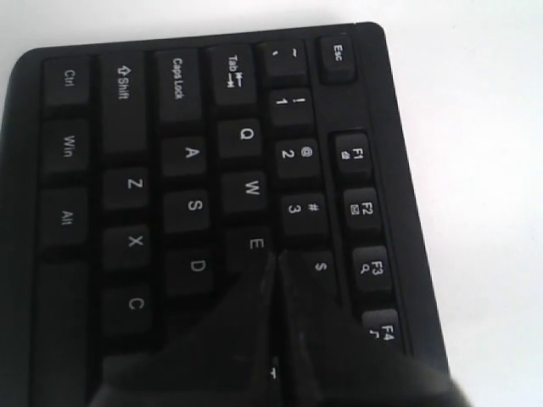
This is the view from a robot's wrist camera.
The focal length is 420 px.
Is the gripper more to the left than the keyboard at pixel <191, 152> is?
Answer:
no
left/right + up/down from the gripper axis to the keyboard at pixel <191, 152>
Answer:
2.8 cm left / 3.6 cm up
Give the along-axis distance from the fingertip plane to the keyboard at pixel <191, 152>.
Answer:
3.4 cm
